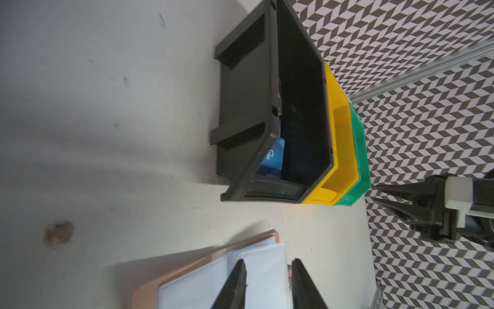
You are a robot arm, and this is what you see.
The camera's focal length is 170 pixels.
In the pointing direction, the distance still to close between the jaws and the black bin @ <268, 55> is 94 millimeters.
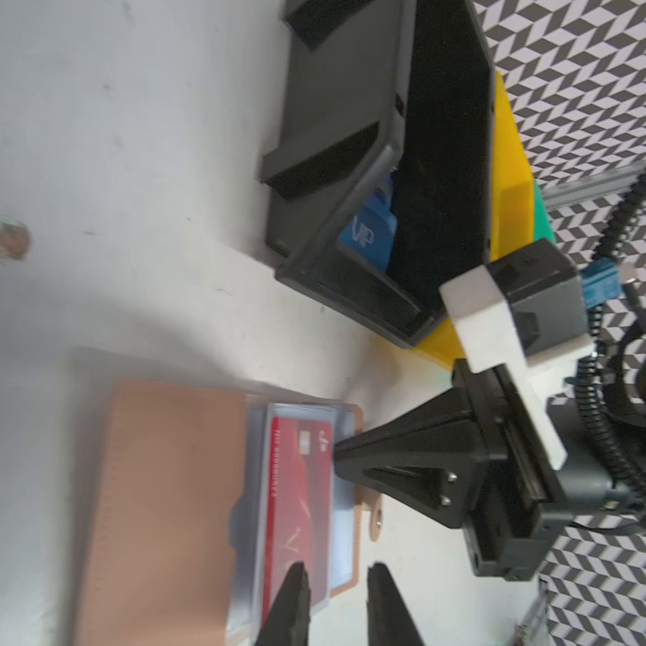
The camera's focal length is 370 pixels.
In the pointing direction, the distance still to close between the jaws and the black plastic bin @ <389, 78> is 114 millimeters.
